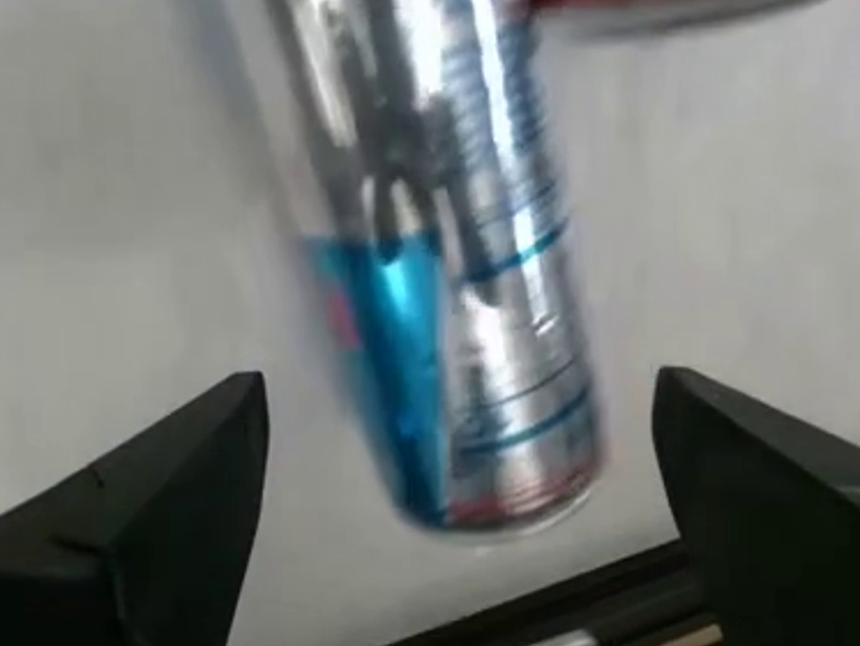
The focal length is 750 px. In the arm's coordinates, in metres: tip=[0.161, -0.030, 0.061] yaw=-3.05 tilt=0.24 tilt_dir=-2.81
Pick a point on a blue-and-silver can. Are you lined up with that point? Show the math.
Blue-and-silver can: at (427, 248)
Spot straight below the gripper: (414, 357)
Error right in the picture ~ 0.002 m
Error up in the picture ~ 0.020 m
Picture right, in the arm's axes = (cos(yaw), sin(yaw)) = (cos(-3.05), sin(-3.05)) = (-0.996, -0.091)
Picture up, in the arm's axes = (-sin(yaw), cos(yaw)) = (0.091, -0.996)
Move = error right * picture right + error up * picture up = 0.002 * (-0.996, -0.091) + 0.020 * (0.091, -0.996) = (0.000, -0.020) m
Target = tip + move = (0.161, -0.030) + (0.000, -0.020) = (0.161, -0.050) m
Distance to move = sqrt(0.000**2 + (-0.020)**2) = 0.02000 m
Lined up (within 0.02 m)? 0.02000 >= 0.02, so no
